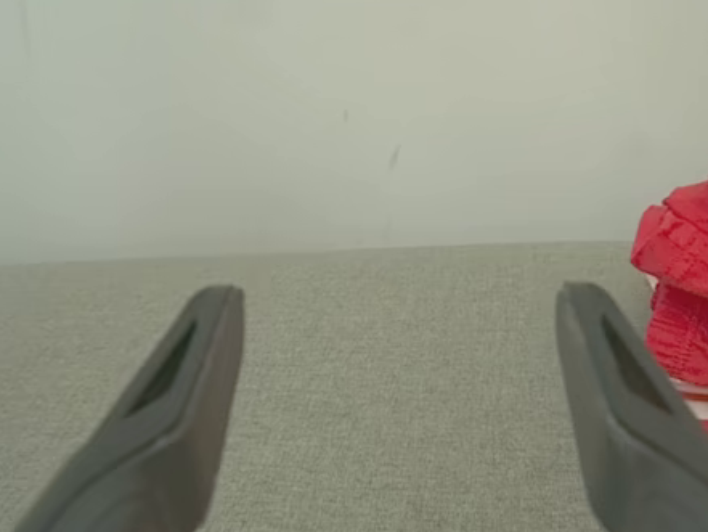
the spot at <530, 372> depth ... 33.3 cm
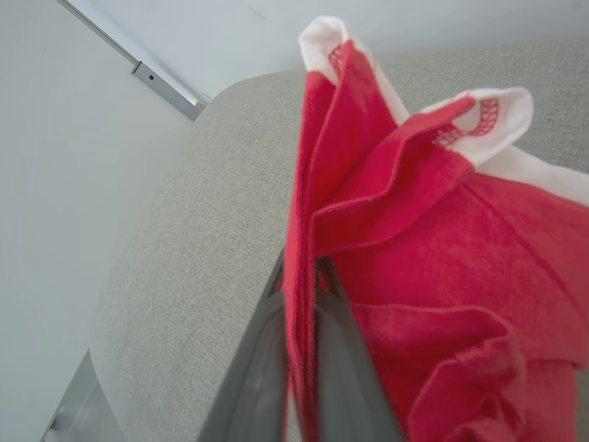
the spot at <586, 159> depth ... 14.3 cm
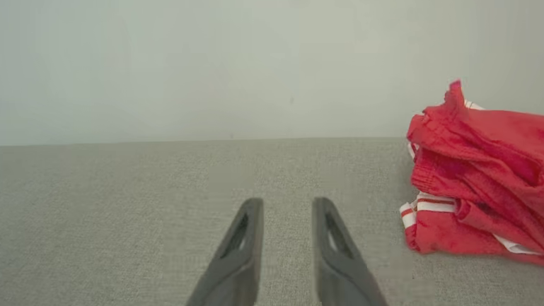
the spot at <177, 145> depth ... 46.3 cm
